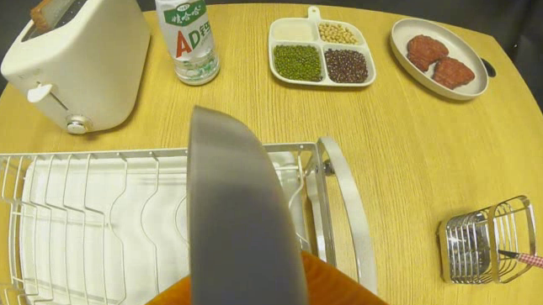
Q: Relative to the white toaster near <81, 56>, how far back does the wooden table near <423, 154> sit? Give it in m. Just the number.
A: 0.121
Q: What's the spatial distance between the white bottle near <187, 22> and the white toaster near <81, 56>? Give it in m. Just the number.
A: 0.116
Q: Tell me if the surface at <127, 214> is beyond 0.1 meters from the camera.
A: yes
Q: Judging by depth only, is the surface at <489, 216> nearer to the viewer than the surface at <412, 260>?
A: yes
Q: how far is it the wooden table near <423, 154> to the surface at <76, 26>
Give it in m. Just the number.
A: 0.434
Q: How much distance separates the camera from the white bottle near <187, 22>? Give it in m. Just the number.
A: 0.247
